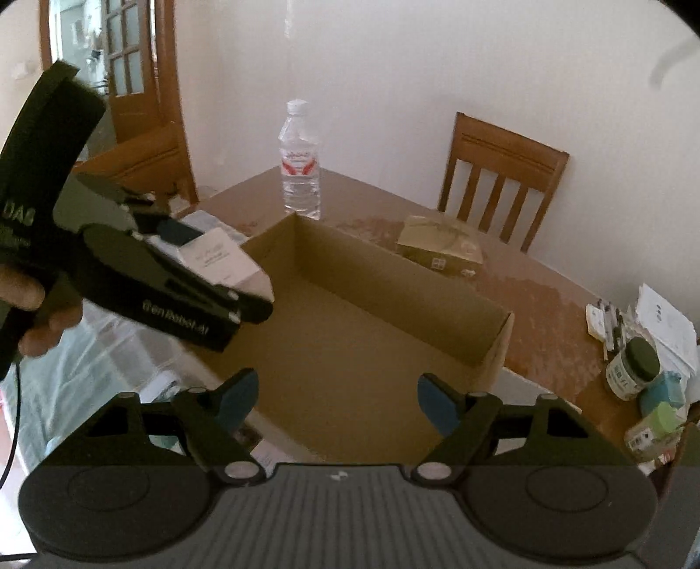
[request] State how much farther from the camera the spot at (306,206) is than the spot at (117,478). Tell me briefly.
[reply] Roughly 48.1 centimeters farther from the camera.
[request] State how much farther from the camera the spot at (110,128) is than the spot at (361,518). Tell me briefly.
[reply] Roughly 150.8 centimeters farther from the camera.
[request] State how much farther from the camera the spot at (397,56) is than the spot at (442,319). Tell me briefly.
[reply] Roughly 46.9 centimeters farther from the camera.
